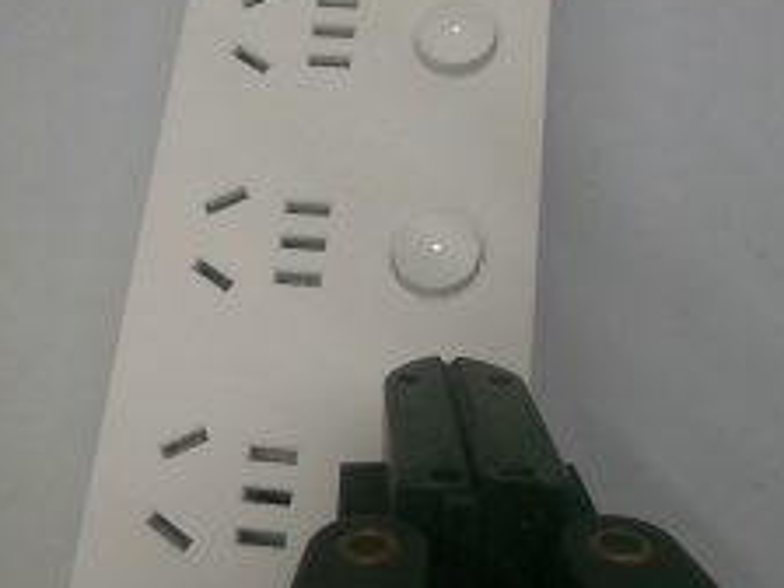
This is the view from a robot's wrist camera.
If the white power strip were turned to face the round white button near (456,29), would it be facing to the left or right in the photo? right
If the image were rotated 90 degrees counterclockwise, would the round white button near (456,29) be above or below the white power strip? above
